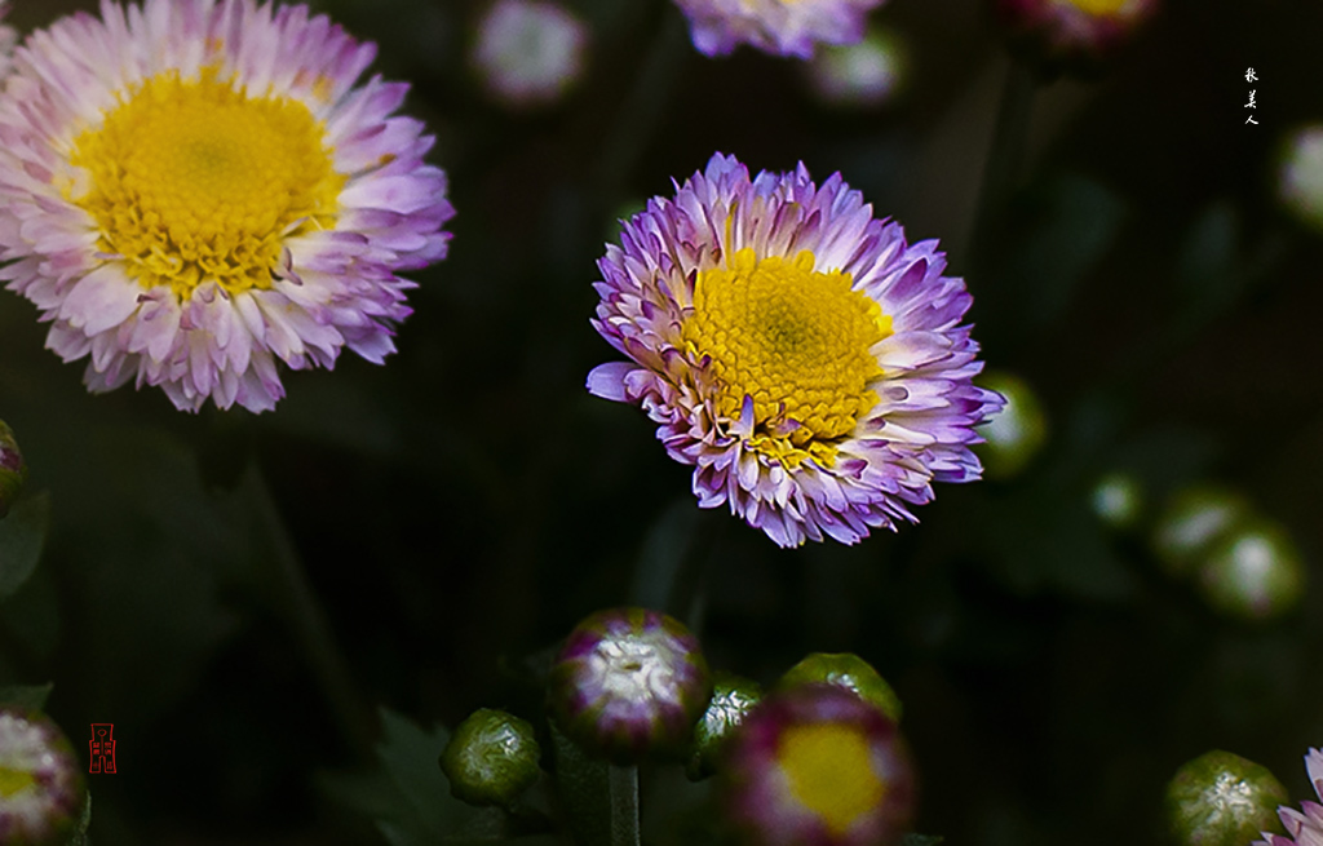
depth at the green flower bud at (845,680) = 15.1 centimeters
depth at the flower bud at (628,685) = 14.0 centimeters
depth at the surface at (535,335) = 23.1 centimeters
